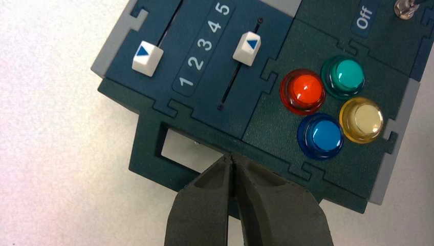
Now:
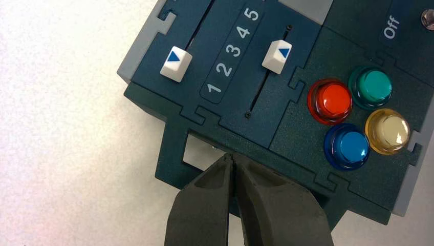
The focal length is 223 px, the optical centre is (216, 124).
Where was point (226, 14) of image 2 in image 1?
[198, 10]
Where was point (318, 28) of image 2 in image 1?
[289, 20]
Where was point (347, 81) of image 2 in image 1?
[320, 72]
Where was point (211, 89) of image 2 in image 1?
[183, 83]
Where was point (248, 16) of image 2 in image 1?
[220, 10]
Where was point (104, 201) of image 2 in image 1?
[91, 198]
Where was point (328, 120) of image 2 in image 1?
[301, 110]
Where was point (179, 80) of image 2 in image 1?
[150, 75]
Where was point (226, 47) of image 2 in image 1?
[198, 41]
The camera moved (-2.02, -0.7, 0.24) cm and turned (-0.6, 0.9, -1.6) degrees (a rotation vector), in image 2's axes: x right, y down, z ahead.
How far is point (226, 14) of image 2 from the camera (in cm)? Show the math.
In image 1: (198, 10)
Lens distortion: small
Corrected for the turn = (198, 10) rotated by (0.6, -0.9, 1.6) degrees = (198, 6)
Disparity in x = 198 − 226 = -28 px
Pixels from centre = 198 − 216 = -18 px
Depth = (focal length × move right − pixels from centre × move ahead) ÷ disparity = (223 × (-2.02) − (-18) × 0.24) ÷ (-28) = (-450.46 − (-4.32)) ÷ (-28) = -446.14 ÷ (-28) = 15.9 cm
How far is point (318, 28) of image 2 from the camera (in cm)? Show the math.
In image 1: (289, 20)
Lens distortion: small
Corrected for the turn = (289, 20) rotated by (0.6, -0.9, 1.6) degrees = (288, 20)
Disparity in x = 288 − 318 = -30 px
Pixels from centre = 288 − 216 = 72 px
Depth = (focal length × move right − pixels from centre × move ahead) ÷ disparity = (223 × (-2.02) − 72 × 0.24) ÷ (-30) = (-450.46 − 17.28) ÷ (-30) = -467.74 ÷ (-30) = 15.6 cm
